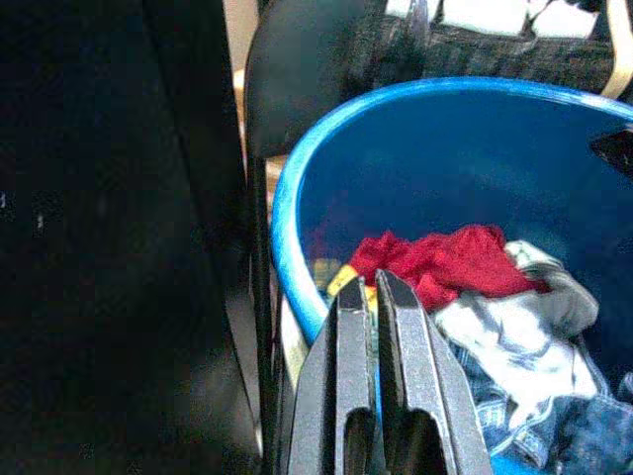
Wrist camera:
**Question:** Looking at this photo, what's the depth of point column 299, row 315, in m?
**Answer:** 0.166 metres.

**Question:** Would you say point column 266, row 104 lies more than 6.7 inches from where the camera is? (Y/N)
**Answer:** Y.

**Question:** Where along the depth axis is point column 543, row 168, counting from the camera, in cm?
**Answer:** 34.5 centimetres.

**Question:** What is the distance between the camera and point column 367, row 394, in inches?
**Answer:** 2.8 inches.

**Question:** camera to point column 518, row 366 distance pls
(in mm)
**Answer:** 309 millimetres.

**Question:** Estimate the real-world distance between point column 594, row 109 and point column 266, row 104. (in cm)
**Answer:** 28.1 centimetres.

